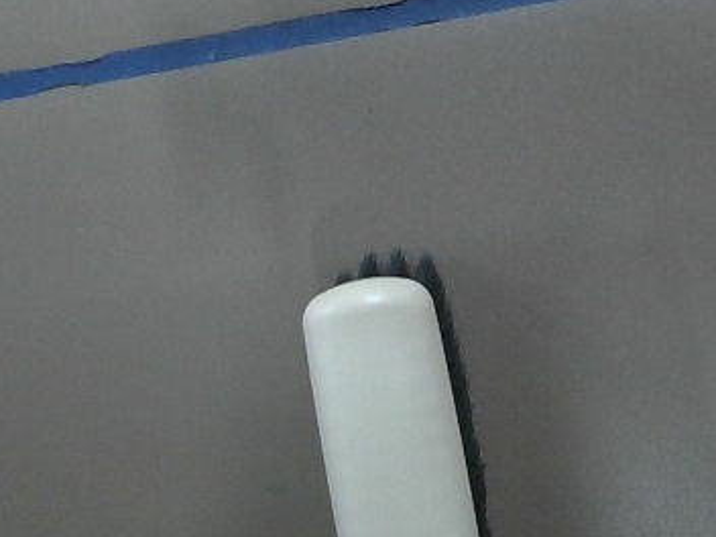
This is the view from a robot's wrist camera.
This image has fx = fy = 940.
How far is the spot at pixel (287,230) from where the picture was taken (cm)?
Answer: 32.8 cm
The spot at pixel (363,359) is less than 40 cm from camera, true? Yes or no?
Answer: Yes
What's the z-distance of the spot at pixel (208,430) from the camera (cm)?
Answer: 33.8 cm
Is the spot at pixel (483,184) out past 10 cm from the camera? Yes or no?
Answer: Yes
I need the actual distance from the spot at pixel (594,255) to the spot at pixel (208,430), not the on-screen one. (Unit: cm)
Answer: 14.7 cm
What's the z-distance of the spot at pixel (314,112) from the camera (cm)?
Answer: 32.3 cm
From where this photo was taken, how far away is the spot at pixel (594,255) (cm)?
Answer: 30.9 cm
